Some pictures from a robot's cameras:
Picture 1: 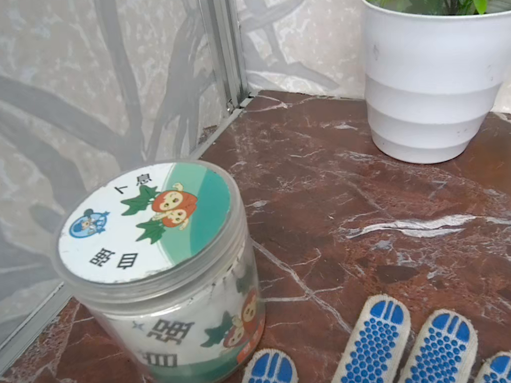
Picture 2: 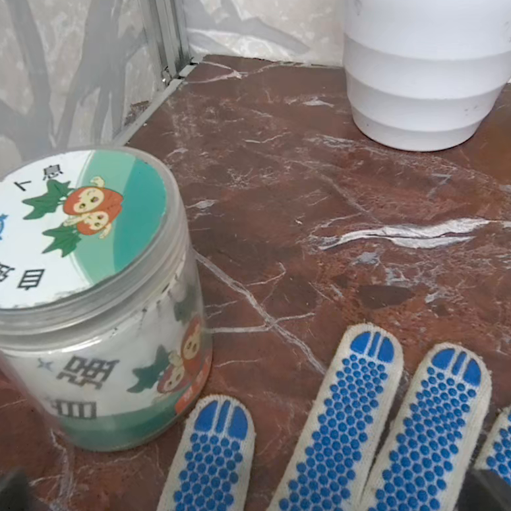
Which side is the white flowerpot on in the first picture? right
